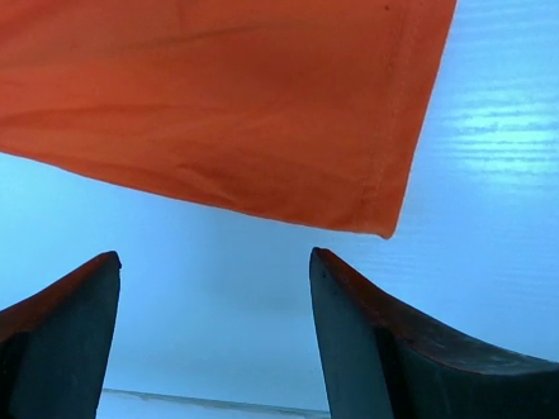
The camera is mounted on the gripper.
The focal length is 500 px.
1. Checking: how far is the spot at pixel (401, 201) from my camera right now? [millimetres]
226 mm.
2. Along the viewing direction, how far away is the spot at pixel (261, 144)? [millimetres]
220 mm.
3. Give me the depth of the spot at pixel (359, 356). [millimetres]
96 mm.
4. What is the Euclidean distance between the spot at pixel (261, 144) and the spot at pixel (522, 168)? [millimetres]
108 mm.
5. Is the spot at pixel (157, 233) more distant from the camera than 560 mm? Yes or no?
No.
6. From the camera's point of view, is the spot at pixel (217, 275) or the spot at pixel (359, 51) farther away?
The spot at pixel (217, 275).
7. Please report the distance between the lens and the spot at pixel (522, 168). [millimetres]
213 mm.
8. how far is it the spot at pixel (359, 356) to the spot at pixel (217, 275)
[millimetres]
175 mm.
